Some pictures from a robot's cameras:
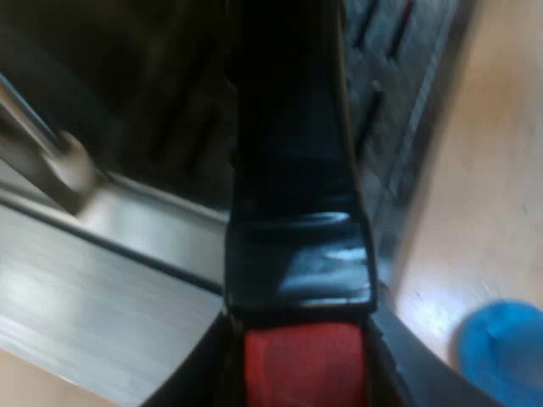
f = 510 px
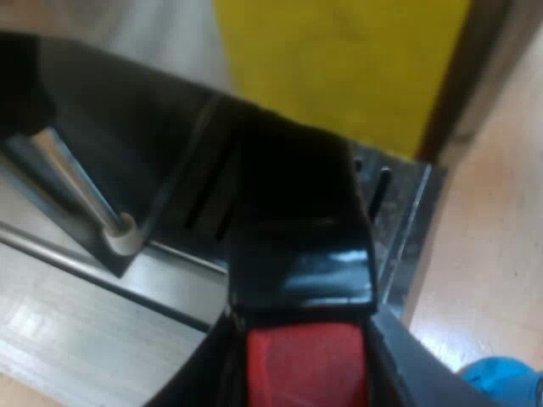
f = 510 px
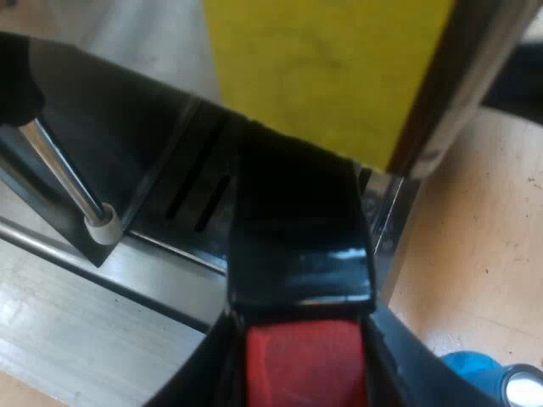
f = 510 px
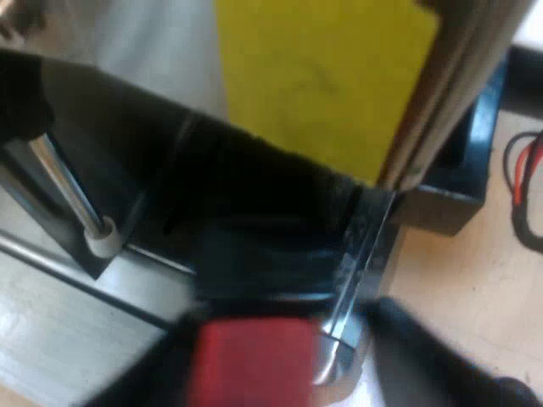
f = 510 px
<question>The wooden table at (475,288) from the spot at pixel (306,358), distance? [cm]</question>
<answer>24.0cm</answer>
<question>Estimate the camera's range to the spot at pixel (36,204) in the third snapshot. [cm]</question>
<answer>19.1cm</answer>
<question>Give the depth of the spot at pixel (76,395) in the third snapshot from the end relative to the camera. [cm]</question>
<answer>22.5cm</answer>
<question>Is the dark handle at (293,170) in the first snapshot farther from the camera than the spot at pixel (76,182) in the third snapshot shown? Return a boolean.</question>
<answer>False</answer>
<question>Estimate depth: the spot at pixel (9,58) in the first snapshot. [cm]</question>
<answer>15.1cm</answer>
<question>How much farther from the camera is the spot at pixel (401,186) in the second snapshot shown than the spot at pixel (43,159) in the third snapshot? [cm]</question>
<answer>9.6cm</answer>
